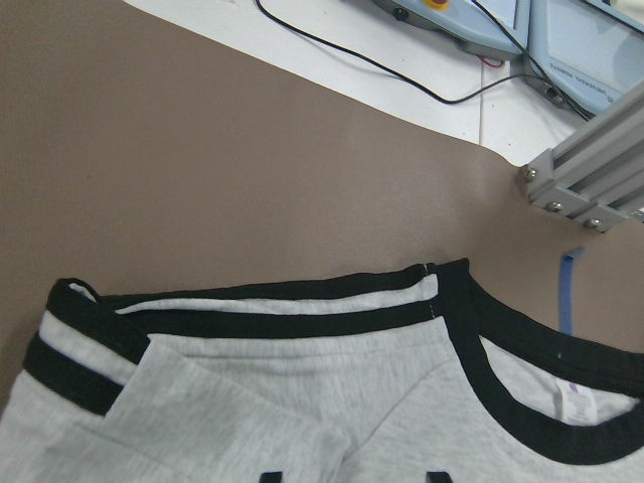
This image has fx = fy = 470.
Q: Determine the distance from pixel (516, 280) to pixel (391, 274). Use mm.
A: 88mm
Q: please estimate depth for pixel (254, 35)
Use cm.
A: 44.4cm
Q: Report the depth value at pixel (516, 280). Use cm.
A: 28.8cm
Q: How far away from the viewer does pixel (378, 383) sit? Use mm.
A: 228mm
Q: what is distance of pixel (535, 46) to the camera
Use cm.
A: 54.7cm
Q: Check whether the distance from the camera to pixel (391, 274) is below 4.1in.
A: No
